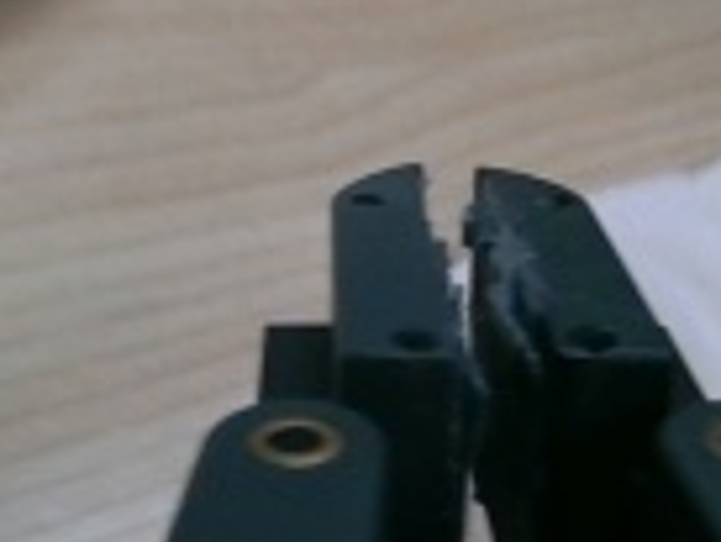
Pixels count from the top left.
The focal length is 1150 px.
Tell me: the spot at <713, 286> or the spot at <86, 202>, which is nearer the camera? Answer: The spot at <86, 202> is closest.
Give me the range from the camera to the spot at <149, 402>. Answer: Around 15.8 centimetres.
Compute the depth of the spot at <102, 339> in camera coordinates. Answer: Around 16.2 centimetres.
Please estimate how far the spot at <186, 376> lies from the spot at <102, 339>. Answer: About 1.3 centimetres apart.
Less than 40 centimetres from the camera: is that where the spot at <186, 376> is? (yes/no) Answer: Yes
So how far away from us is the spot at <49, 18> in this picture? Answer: Approximately 20.0 centimetres.
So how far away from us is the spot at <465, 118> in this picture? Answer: I'd say 22.2 centimetres.
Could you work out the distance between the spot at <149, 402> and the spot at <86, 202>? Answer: Roughly 3.7 centimetres.
